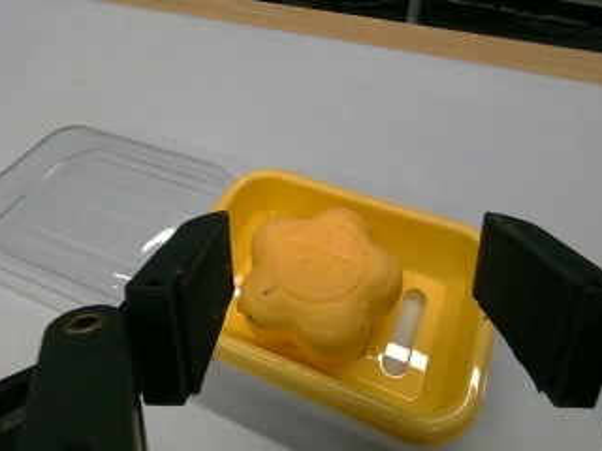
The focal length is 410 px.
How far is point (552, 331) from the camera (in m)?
0.074
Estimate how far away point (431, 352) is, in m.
0.173
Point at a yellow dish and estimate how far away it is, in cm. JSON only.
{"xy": [443, 286], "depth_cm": 18.9}
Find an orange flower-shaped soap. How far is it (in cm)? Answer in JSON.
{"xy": [322, 282], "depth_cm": 15.1}
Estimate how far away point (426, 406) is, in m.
0.155
